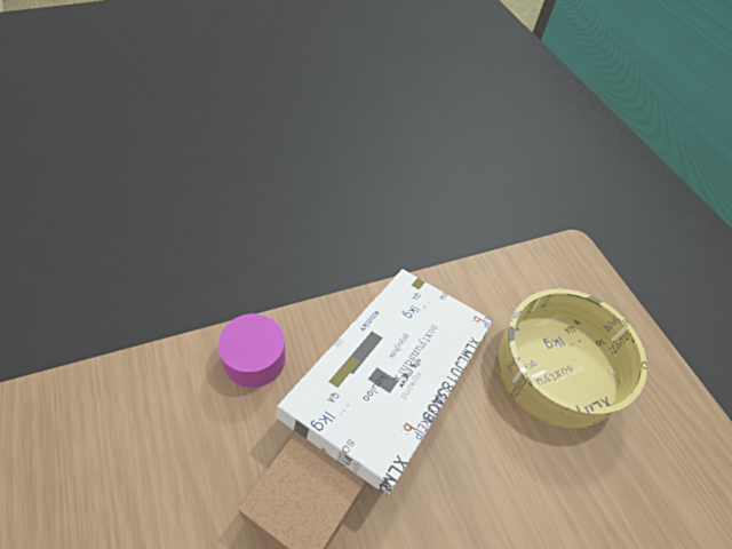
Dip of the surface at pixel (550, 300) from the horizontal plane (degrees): 86
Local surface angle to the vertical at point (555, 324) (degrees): 90
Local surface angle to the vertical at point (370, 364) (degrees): 77
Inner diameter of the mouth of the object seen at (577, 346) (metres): 0.072
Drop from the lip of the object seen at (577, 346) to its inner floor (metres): 0.022
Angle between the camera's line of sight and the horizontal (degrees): 54
